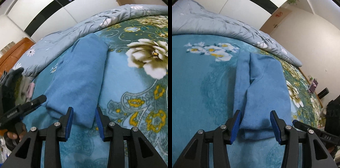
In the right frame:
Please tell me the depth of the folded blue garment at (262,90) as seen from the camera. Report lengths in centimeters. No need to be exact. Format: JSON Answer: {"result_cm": 16}
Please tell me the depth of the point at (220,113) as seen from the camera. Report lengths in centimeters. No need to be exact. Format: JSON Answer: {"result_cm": 13}
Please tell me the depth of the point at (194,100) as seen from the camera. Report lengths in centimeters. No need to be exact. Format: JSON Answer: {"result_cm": 11}
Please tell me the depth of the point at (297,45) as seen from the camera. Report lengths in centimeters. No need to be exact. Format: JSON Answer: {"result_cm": 200}
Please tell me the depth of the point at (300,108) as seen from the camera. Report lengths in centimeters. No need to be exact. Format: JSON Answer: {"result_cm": 31}
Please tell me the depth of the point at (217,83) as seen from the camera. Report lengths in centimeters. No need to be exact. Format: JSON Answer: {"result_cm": 17}
